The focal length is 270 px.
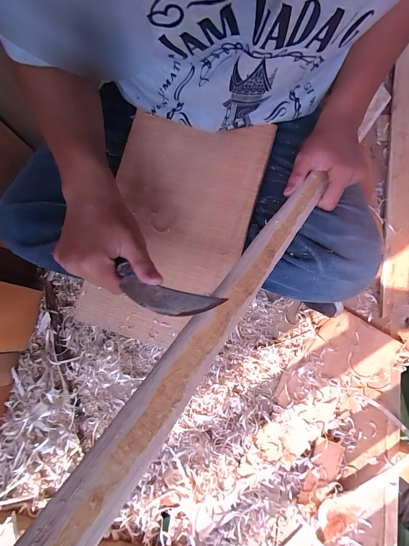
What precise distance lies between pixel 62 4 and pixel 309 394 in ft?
2.08

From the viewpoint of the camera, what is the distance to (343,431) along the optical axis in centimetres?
47.8

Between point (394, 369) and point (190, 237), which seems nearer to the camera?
point (190, 237)

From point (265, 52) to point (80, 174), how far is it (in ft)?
0.67

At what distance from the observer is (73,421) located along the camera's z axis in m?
0.48

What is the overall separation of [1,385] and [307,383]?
54.1 cm

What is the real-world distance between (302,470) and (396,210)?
0.51 meters

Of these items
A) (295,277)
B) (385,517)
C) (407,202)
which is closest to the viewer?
(295,277)

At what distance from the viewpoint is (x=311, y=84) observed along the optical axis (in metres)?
0.35

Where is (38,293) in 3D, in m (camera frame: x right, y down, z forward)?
(-0.328, 0.040, 0.536)

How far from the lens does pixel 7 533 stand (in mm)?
435

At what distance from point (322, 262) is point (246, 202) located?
12.2cm

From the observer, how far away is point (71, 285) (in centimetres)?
54.6

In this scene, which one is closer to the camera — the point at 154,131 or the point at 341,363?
the point at 154,131

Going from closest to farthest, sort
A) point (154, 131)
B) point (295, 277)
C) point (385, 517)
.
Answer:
point (295, 277), point (154, 131), point (385, 517)

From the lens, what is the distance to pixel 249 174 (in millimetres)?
361

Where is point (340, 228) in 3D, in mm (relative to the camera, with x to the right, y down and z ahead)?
(165, -54, 329)

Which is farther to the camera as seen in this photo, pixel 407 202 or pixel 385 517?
pixel 407 202

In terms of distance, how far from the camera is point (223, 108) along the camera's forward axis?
0.31 meters

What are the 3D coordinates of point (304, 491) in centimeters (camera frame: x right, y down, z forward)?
(16.7, 36.5, 45.3)

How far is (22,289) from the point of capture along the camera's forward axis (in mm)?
500

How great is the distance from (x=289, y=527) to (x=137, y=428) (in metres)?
0.47

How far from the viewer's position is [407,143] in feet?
1.85
